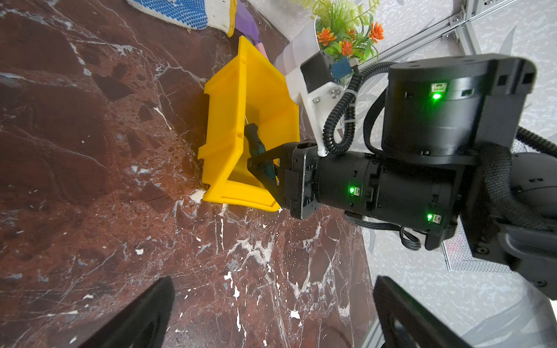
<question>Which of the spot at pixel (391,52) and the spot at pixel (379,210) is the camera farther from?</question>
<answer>the spot at pixel (391,52)</answer>
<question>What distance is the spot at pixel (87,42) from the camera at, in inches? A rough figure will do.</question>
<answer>7 in</answer>
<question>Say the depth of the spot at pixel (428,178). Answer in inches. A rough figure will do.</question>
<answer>6 in</answer>
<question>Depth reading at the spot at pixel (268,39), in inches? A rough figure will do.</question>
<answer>18 in</answer>
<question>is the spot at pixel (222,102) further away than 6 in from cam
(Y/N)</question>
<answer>Y</answer>
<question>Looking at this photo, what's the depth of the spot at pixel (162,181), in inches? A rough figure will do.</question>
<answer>8 in</answer>
